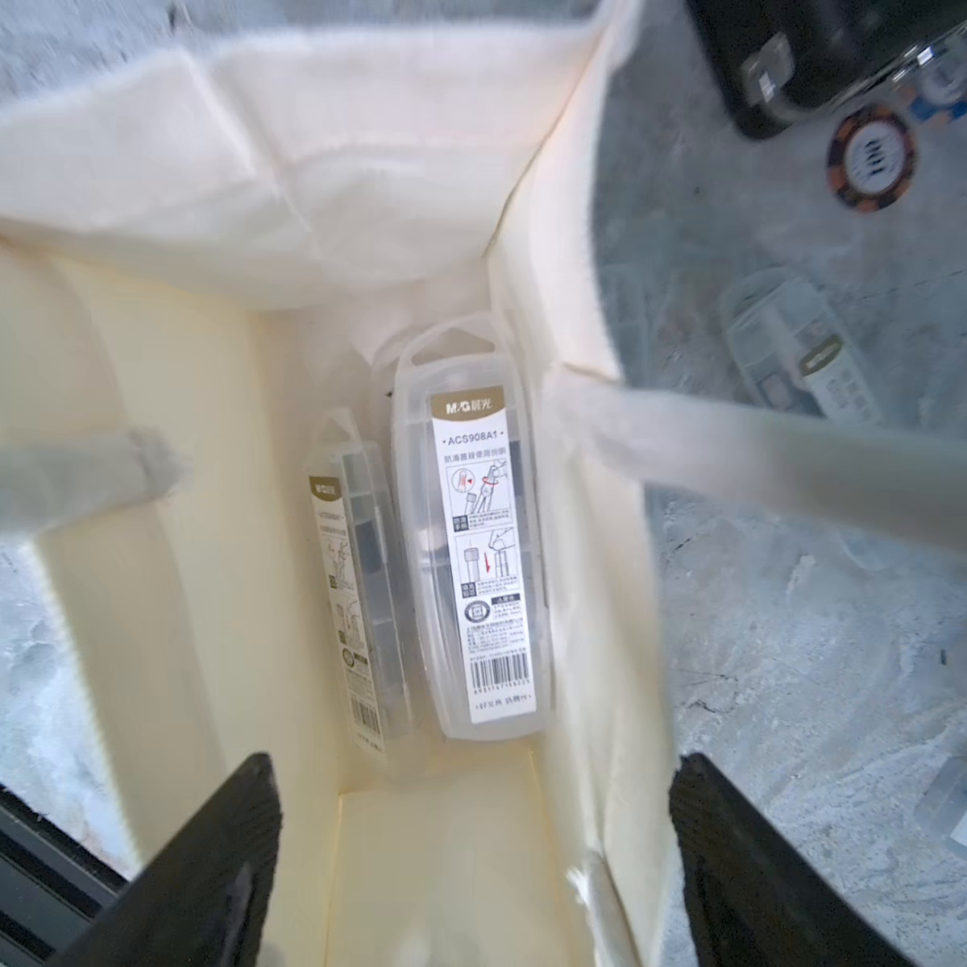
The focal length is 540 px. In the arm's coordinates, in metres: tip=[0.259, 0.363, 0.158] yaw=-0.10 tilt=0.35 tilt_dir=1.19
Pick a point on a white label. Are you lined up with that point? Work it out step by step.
White label: pixel (475, 458)
Going straight down, the gripper lands at: (436, 601)
Gap right in the picture ≈ 0.013 m
Gap up in the picture ≈ 0.045 m
Picture right, in the arm's axes = (cos(yaw), sin(yaw)) = (cos(-0.10), sin(-0.10)) = (0.995, -0.100)
Picture up, in the arm's axes = (-sin(yaw), cos(yaw)) = (0.100, 0.995)
Move = gap right × picture right + gap up × picture up = 0.013 × (0.995, -0.100) + 0.045 × (0.100, 0.995) = (0.017, 0.043) m
Target = tip + move = (0.259, 0.363) + (0.017, 0.043) = (0.276, 0.406) m
Length of the move = √(0.017² + 0.043²) = 0.046 m
Lined up (within 0.02 m)? 0.046 ≥ 0.02, so no
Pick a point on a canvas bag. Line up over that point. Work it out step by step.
Canvas bag: pixel (416, 146)
Going straight down, the gripper lands at: (436, 601)
Gap right in the picture ≈ -0.009 m
Gap up in the picture ≈ 0.106 m
Picture right, in the arm's axes = (cos(yaw), sin(yaw)) = (cos(-0.10), sin(-0.10)) = (0.995, -0.100)
Picture up, in the arm's axes = (-sin(yaw), cos(yaw)) = (0.100, 0.995)
Move = gap right × picture right + gap up × picture up = -0.009 × (0.995, -0.100) + 0.106 × (0.100, 0.995) = (0.002, 0.106) m
Target = tip + move = (0.259, 0.363) + (0.002, 0.106) = (0.261, 0.469) m
Length of the move = √(0.002² + 0.106²) = 0.106 m
Lined up before the move (within 0.02 m)? 0.106 ≥ 0.02, so no
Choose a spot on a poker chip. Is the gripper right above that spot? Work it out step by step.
Poker chip: pixel (873, 155)
Going straight down, the gripper lands at: (436, 601)
Gap right in the picture ≈ 0.196 m
Gap up in the picture ≈ 0.166 m
Picture right, in the arm's axes = (cos(yaw), sin(yaw)) = (cos(-0.10), sin(-0.10)) = (0.995, -0.100)
Picture up, in the arm's axes = (-sin(yaw), cos(yaw)) = (0.100, 0.995)
Move = gap right × picture right + gap up × picture up = 0.196 × (0.995, -0.100) + 0.166 × (0.100, 0.995) = (0.212, 0.146) m
Target = tip + move = (0.259, 0.363) + (0.212, 0.146) = (0.471, 0.509) m
Length of the move = √(0.212² + 0.146²) = 0.257 m
Lined up (within 0.02 m)? 0.257 ≥ 0.02, so no
